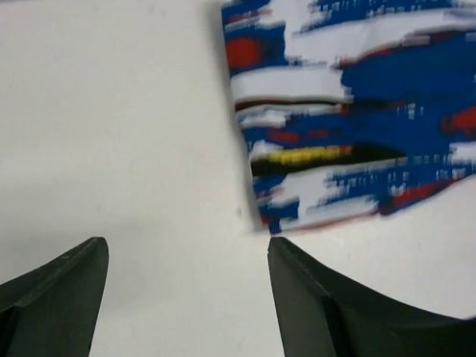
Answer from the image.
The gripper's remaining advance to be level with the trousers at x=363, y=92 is 22 centimeters.
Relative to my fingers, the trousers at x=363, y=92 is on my right.
